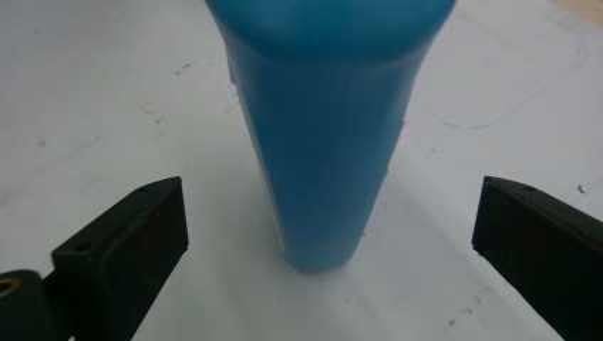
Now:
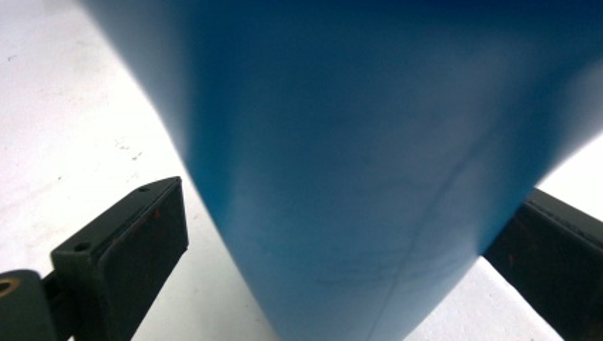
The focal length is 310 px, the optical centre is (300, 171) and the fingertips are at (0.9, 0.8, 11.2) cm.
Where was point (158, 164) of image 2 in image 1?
[179, 125]
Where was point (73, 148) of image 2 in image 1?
[105, 112]
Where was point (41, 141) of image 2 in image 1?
[77, 106]
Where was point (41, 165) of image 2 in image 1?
[80, 126]
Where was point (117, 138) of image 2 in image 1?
[142, 105]
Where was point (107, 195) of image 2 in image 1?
[138, 150]
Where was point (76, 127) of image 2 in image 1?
[105, 94]
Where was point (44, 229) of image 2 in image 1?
[91, 177]
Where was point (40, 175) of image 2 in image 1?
[80, 134]
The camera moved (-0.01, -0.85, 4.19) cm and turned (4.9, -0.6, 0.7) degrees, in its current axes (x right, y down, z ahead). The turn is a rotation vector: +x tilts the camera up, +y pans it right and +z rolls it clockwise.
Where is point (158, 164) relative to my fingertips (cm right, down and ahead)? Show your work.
In image 1: (179, 125)
Lens distortion: small
Without the rotation = (179, 125) rotated by (-4.9, 0.6, -0.7) degrees = (183, 153)
Parallax in x = 183 - 158 = 25 px
Pixels from centre = 183 - 300 = -117 px
Depth = (focal length * move right - pixels from centre * move ahead) / parallax = (310 * (-0.01) - (-117) * 4.19) / 25 = (-3.1 - (-490.23)) / 25 = 487.13 / 25 = 19.5 cm
Right of the camera = (x - centre x) * depth / focal length = (158 - 300) * 19.5 / 310 = -8.9 cm
Down from the camera = (y - centre y) * depth / focal length = (164 - 171) * 19.5 / 310 = -0.4 cm
From the fingertips = (right, down, depth) - fingertips = (-8.9, -0.4, 19.5) - (0.9, 0.8, 11.2) = (-9.8, -1.2, 8.3) cm
If I closed now, would that point be between the fingertips? no
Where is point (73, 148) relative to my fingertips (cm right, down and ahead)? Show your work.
In image 1: (105, 112)
Lens distortion: small
Without the rotation = (105, 112) rotated by (-4.9, 0.6, -0.7) degrees = (111, 142)
Parallax in x = 111 - 73 = 38 px
Pixels from centre = 111 - 300 = -189 px
Depth = (focal length * move right - pixels from centre * move ahead) / parallax = (310 * (-0.01) - (-189) * 4.19) / 38 = (-3.1 - (-791.91)) / 38 = 788.81 / 38 = 20.8 cm
Right of the camera: about -15.4 cm
Down from the camera: about -1.5 cm
From the fingertips = (right, down, depth) - fingertips = (-15.4, -1.5, 20.8) - (0.9, 0.8, 11.2) = (-16.3, -2.3, 9.6) cm
If I closed now, would that point be between the fingertips? no
